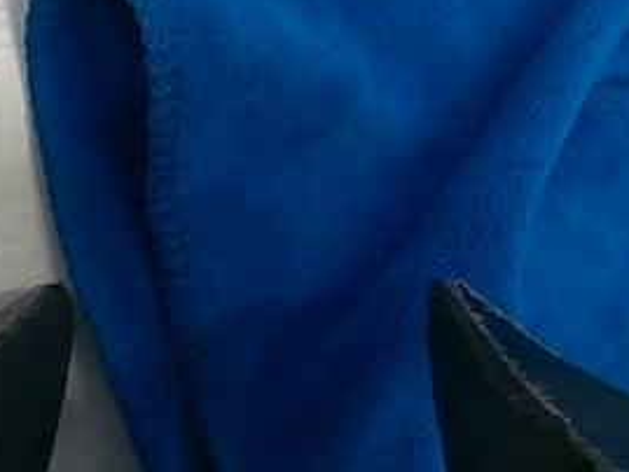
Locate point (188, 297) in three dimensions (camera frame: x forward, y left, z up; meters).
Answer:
(0.157, 0.022, -0.010)

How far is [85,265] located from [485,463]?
7.4 centimetres

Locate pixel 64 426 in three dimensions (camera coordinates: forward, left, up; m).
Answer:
(0.156, 0.042, -0.032)

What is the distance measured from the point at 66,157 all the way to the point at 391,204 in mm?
63

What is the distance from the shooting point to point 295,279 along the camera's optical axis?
6.65 inches

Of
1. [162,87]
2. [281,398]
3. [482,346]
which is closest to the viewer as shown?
[482,346]

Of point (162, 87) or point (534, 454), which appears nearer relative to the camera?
point (534, 454)

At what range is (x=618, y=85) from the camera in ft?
0.706

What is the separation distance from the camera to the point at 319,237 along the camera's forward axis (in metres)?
0.170

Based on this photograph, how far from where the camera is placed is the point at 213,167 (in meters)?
0.155

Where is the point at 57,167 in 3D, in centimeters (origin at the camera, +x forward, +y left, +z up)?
(14.7, 4.2, 1.1)

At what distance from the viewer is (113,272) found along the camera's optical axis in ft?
0.502

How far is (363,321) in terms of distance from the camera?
0.174 metres

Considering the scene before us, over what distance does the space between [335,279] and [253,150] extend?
0.031 meters

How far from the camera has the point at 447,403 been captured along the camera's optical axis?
134mm

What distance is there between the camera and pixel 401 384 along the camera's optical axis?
17.1 cm

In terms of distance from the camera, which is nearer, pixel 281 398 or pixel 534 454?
pixel 534 454

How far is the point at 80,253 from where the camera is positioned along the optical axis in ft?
0.494

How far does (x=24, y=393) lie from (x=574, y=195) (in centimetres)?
13.8

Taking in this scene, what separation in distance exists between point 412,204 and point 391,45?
32mm

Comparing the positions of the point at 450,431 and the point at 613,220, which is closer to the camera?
the point at 450,431

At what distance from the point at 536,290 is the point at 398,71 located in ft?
0.207

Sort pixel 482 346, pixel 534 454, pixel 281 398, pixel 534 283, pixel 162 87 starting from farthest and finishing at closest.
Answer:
pixel 534 283 → pixel 281 398 → pixel 162 87 → pixel 482 346 → pixel 534 454
